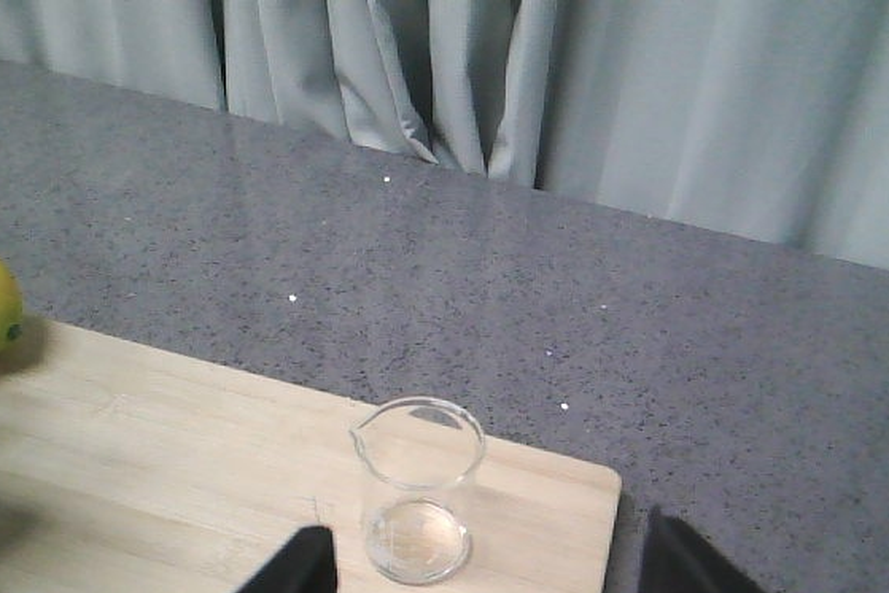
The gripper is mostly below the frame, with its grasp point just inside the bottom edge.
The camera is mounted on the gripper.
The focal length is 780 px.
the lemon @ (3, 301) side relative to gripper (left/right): left
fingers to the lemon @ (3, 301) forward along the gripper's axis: 26 cm
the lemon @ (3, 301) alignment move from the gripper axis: 23 cm left; 3 cm down
